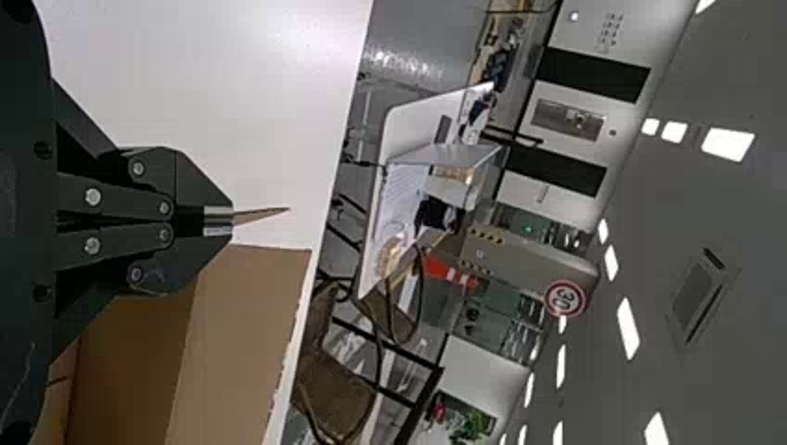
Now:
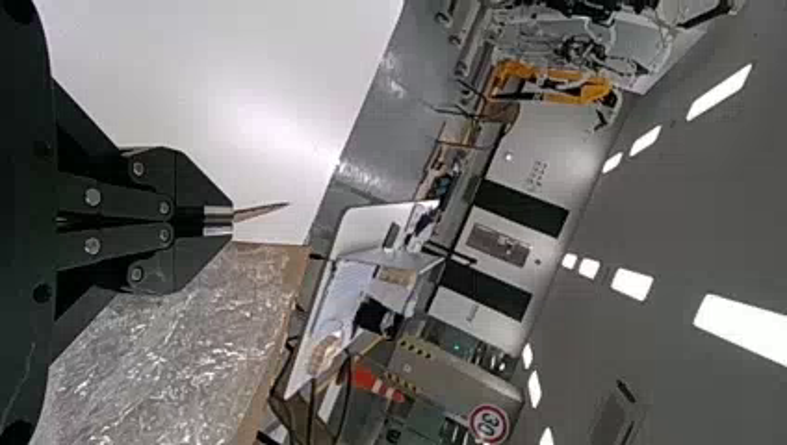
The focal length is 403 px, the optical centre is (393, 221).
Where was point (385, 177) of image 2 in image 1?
[433, 63]
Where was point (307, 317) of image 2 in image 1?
[366, 223]
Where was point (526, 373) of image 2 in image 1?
[601, 248]
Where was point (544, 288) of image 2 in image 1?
[621, 160]
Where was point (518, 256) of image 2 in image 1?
[590, 129]
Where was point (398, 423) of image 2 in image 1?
[475, 303]
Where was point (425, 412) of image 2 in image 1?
[501, 292]
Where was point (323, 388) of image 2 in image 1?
[399, 281]
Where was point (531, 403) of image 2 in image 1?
[608, 276]
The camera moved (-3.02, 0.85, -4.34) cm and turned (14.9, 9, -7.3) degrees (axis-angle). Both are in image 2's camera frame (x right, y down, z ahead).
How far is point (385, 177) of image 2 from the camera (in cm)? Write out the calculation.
Match in image 1: (433, 63)
Lens distortion: small
Without the rotation = (433, 63) rotated by (-14.9, -9, 7.3) degrees = (381, 177)
Parallax in x = 381 − 385 = -4 px, too small to triangulate
Estimated depth ≈ 362.4 cm
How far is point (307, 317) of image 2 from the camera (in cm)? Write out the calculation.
Match in image 1: (366, 223)
Lens distortion: small
Without the rotation = (366, 223) rotated by (-14.9, -9, 7.3) degrees = (292, 324)
Parallax in x = 292 − 307 = -15 px
Pixels from centre = 292 − 393 = -101 px
Depth = (focal length × move right − pixels from centre × move ahead) ÷ parallax = (403 × (-3.02) − (-101) × (-4.34)) ÷ (-15) = (-1217.06 − 438.34) ÷ (-15) = -1655.4 ÷ (-15) = 110.4 cm
